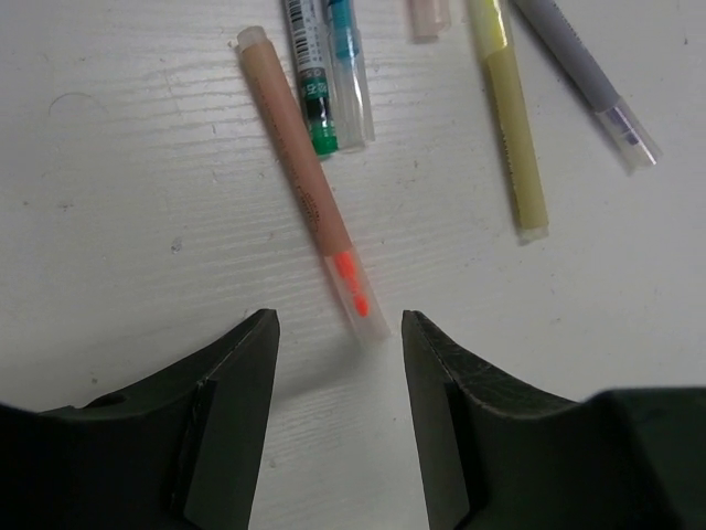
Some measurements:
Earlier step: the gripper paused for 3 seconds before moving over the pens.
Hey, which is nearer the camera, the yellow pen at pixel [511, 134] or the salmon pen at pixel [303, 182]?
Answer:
the salmon pen
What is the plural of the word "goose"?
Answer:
Geese
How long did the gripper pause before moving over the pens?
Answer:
It paused for 3 seconds.
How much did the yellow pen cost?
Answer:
Can't tell from the photo
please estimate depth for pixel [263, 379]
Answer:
That's 12.4 cm.
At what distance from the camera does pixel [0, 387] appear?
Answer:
That's 13.2 cm.
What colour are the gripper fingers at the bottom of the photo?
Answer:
Black
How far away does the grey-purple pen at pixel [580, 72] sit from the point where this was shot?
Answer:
The camera is 19.2 cm from the grey-purple pen at pixel [580, 72].
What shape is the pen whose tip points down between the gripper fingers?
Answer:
It is long, thin and straight, like a stick.
